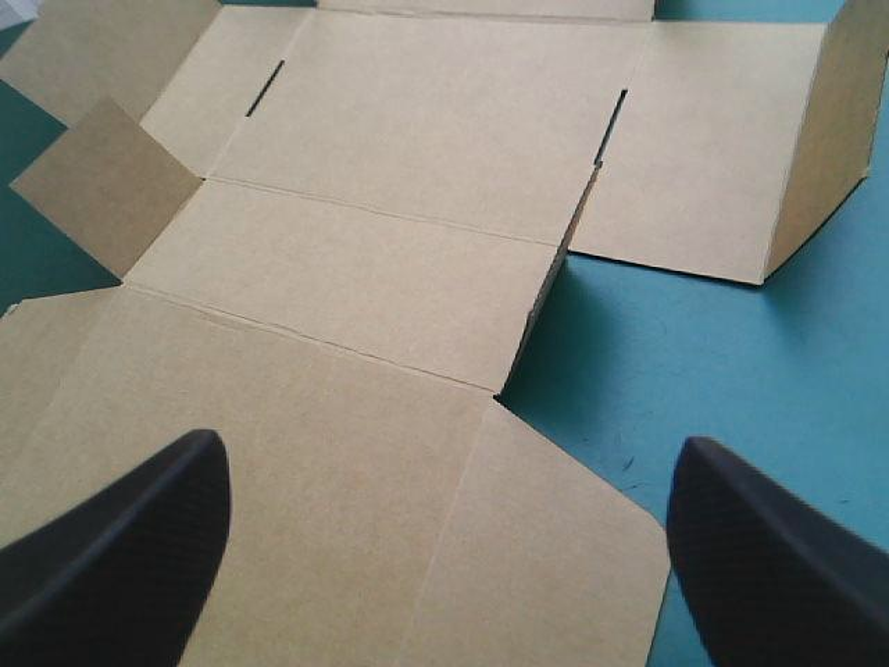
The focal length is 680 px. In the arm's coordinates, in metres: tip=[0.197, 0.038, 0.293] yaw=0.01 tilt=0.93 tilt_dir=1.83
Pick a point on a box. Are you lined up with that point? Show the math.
Box: at (418, 139)
Going straight down, the gripper lands at: (592, 614)
Gap right in the picture: about -0.088 m
Gap up in the picture: about 0.294 m
Picture right, in the arm's axes = (cos(yaw), sin(yaw)) = (cos(0.01), sin(0.01)) = (1.000, 0.010)
Picture up, in the arm's axes = (-sin(yaw), cos(yaw)) = (-0.010, 1.000)
Move = gap right * picture right + gap up * picture up = -0.088 * (1.000, 0.010) + 0.294 * (-0.010, 1.000) = (-0.091, 0.293) m
Goal = tip + move = (0.197, 0.038) + (-0.091, 0.293) = (0.106, 0.331) m
Length of the move = sqrt((-0.091)^2 + 0.293^2) = 0.307 m
Lined up (within 0.02 m)? 0.307 >= 0.02, so no
